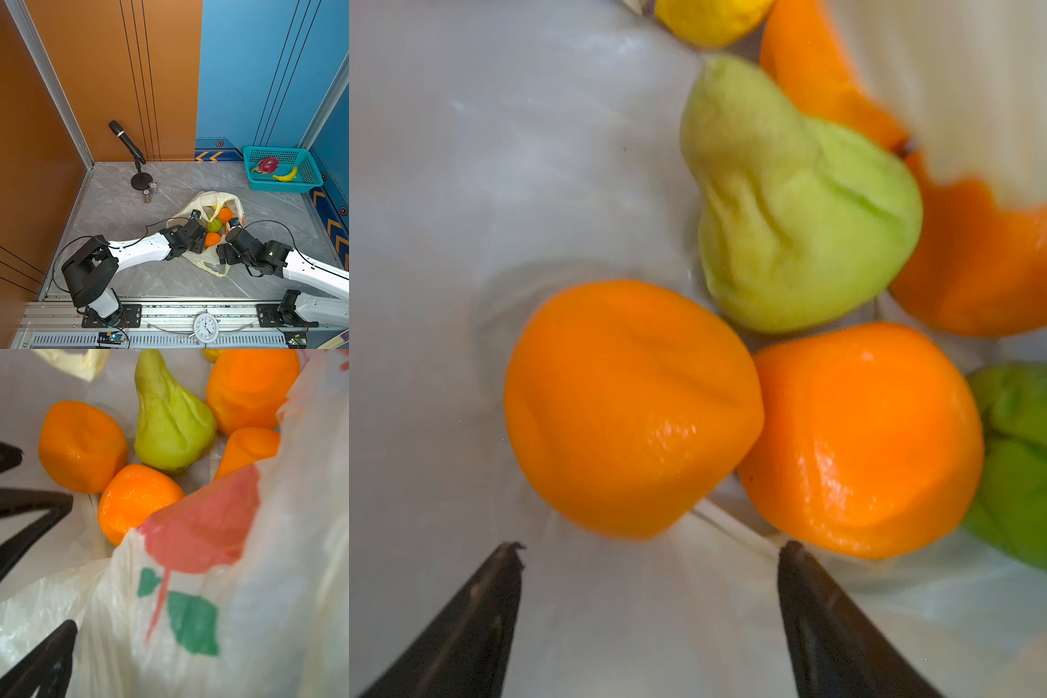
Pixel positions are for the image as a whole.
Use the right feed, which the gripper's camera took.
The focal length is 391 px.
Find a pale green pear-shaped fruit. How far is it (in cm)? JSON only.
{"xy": [789, 205], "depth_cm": 11.5}
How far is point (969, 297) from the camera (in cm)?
13.6
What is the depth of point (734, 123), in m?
0.11
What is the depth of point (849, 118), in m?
0.14
